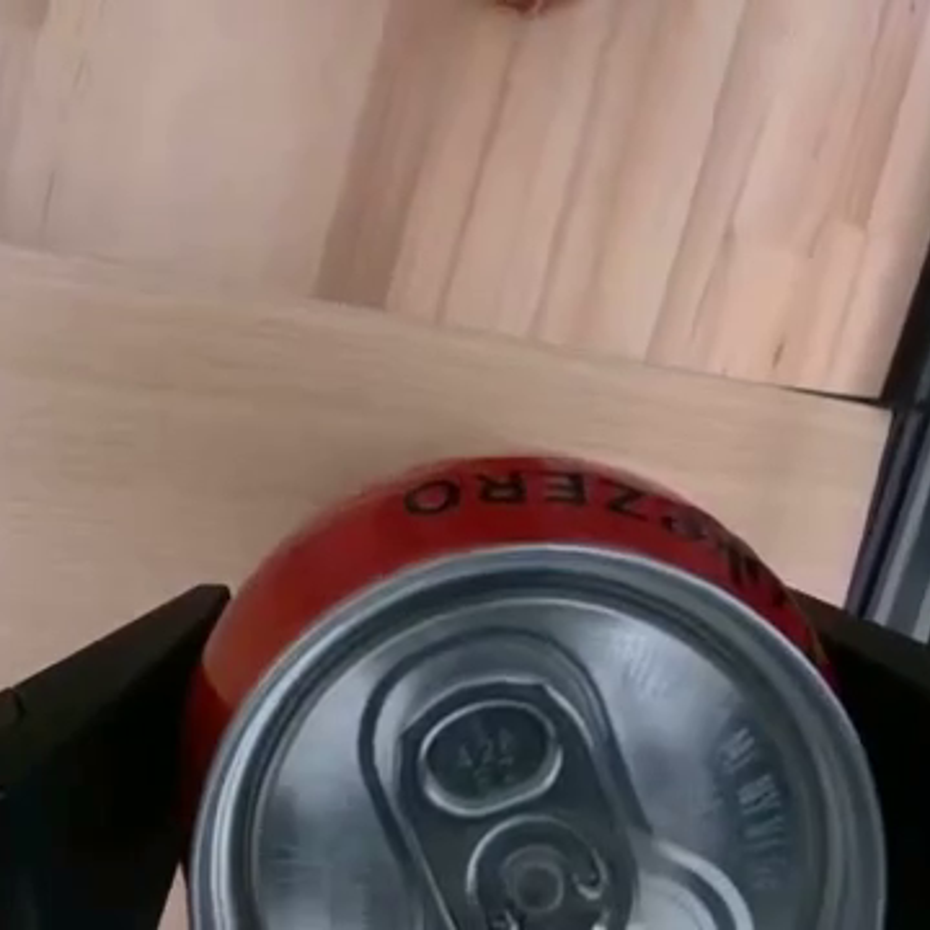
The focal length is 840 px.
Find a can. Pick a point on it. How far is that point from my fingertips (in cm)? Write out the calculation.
Where the fingertips would meet: at (498, 615), depth ≈ 10.9 cm
Can: at (523, 737), depth ≈ 7.3 cm
Ahead = object depth - fingertip depth = 7.3 - 10.9 = -3.6 cm
Right of the fingertips ≈ -0.1 cm
Down from the fingertips ≈ 0.5 cm
Distance = √(ahead² + right² + down²) = √((-3.6)² + (-0.1)² + 0.5²) = 3.6 cm
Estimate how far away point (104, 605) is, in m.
0.176
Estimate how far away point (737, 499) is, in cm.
21.7
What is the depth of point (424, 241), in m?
0.327
